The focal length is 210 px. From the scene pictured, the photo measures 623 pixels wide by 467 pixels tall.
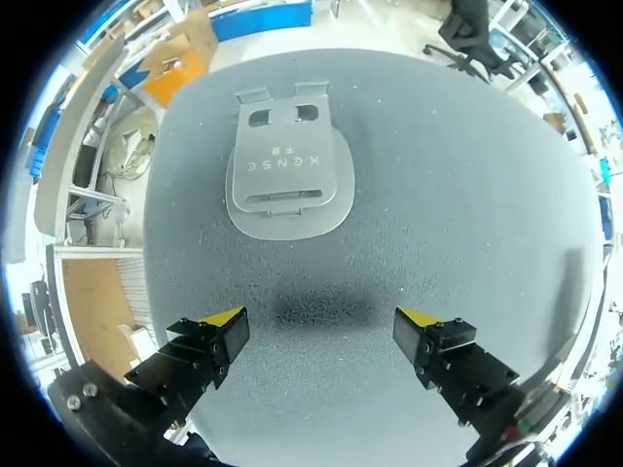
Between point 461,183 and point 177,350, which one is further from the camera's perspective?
point 461,183

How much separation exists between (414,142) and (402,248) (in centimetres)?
8.2

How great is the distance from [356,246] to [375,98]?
121mm

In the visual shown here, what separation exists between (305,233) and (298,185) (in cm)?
3.2

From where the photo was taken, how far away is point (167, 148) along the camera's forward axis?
0.129 meters

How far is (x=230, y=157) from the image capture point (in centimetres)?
12.8

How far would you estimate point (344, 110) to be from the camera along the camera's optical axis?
5.21 inches

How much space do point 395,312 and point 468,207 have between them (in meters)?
0.104

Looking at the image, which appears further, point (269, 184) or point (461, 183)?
point (461, 183)

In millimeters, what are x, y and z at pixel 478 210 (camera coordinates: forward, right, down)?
(130, 129, -25)

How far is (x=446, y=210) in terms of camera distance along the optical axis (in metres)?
0.130

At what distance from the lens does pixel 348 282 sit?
0.126 m

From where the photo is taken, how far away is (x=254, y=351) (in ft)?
0.405

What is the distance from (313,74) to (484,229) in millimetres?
194

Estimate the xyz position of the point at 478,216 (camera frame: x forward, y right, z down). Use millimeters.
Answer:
(130, 128, -20)

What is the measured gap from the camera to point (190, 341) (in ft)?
0.201

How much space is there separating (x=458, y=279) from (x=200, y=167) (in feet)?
0.694

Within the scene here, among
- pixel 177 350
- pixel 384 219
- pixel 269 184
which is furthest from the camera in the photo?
pixel 384 219

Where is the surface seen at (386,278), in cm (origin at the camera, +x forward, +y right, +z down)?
(12.7, 4.3, 2.5)

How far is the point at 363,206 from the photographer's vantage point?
0.129 metres

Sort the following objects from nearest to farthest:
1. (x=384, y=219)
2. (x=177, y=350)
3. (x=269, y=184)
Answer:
(x=177, y=350)
(x=269, y=184)
(x=384, y=219)

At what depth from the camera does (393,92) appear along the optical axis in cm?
13.4
